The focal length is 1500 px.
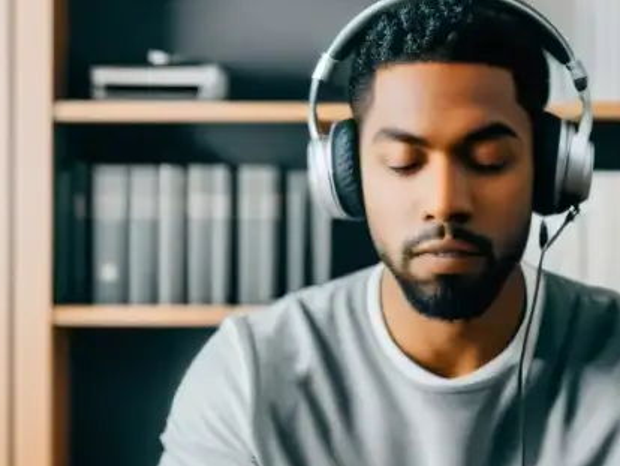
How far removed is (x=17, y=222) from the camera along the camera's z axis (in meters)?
2.63

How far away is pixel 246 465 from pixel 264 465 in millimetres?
19

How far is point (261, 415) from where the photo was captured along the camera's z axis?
1.55 metres

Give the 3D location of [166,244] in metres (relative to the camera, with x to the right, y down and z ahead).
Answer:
(-0.24, 0.02, 2.63)

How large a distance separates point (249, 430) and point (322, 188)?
0.26 metres

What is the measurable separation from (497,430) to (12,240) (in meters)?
1.31

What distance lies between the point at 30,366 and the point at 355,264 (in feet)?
1.98

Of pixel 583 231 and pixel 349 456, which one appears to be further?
pixel 583 231

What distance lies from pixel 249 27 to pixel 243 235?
1.61ft

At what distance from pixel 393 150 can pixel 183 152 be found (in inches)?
58.0

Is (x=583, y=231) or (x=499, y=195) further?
(x=583, y=231)

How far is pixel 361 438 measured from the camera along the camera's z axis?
1548 mm

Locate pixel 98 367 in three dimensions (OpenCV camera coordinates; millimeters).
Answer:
(-402, 258, 2924)

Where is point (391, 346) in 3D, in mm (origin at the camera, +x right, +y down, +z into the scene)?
(86, 120, 1575)

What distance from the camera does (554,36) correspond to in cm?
142

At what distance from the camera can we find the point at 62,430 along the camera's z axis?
2695 mm

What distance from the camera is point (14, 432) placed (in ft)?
8.61

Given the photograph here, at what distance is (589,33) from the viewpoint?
8.36 feet

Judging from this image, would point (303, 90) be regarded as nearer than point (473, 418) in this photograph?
No

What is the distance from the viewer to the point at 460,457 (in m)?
1.51

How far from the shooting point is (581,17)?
2.55m
